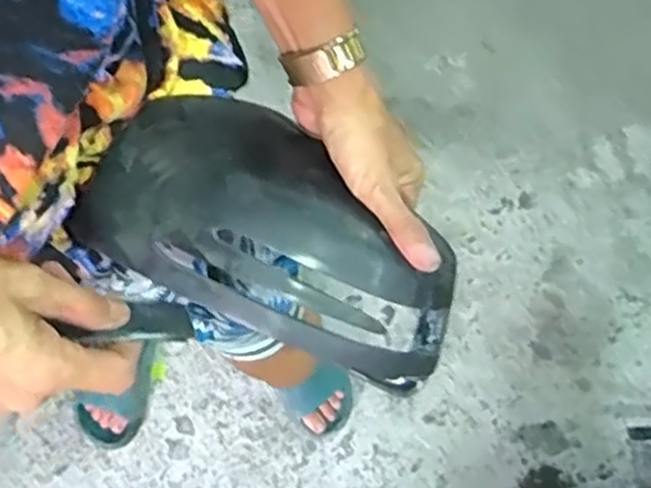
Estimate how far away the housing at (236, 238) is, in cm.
48.3
